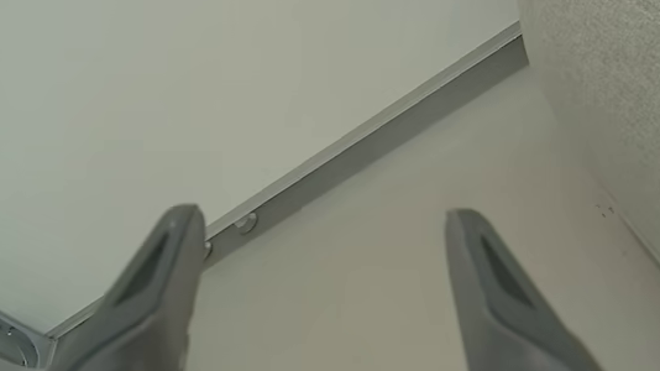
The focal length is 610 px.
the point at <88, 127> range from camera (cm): 74.7
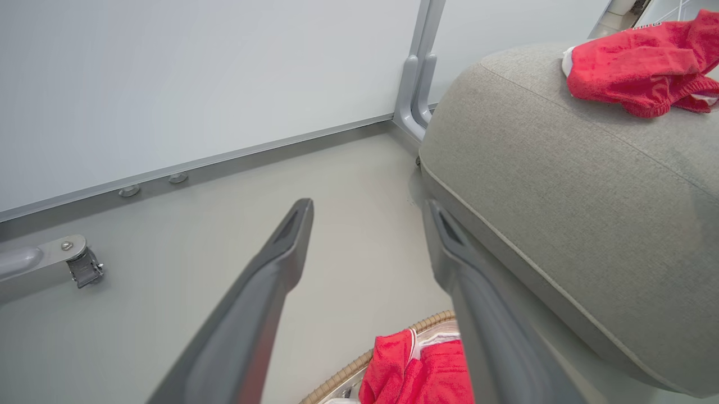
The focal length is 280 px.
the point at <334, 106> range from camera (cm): 65.8
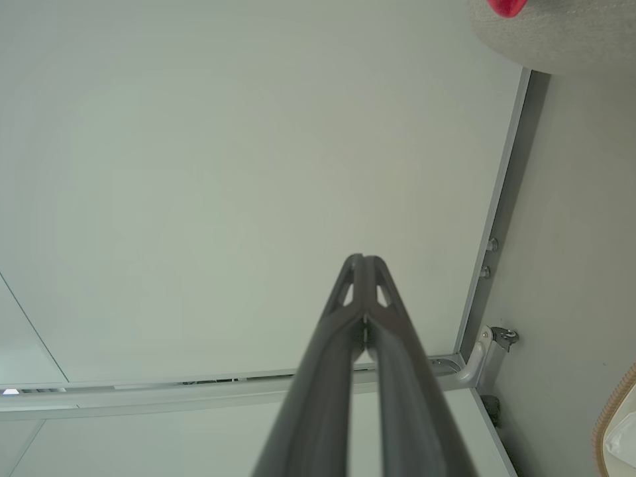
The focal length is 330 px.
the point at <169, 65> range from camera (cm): 59.6
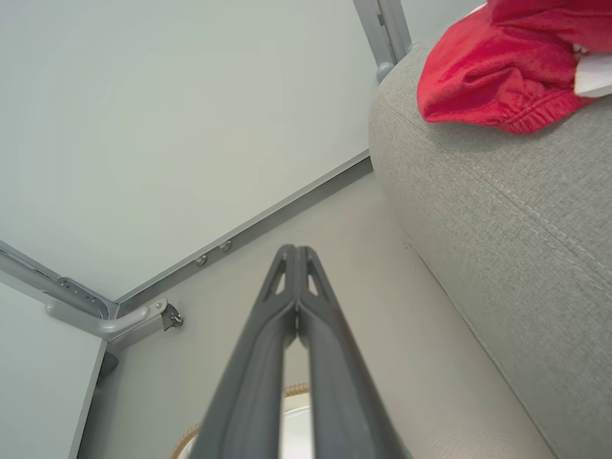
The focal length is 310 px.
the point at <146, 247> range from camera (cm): 80.5
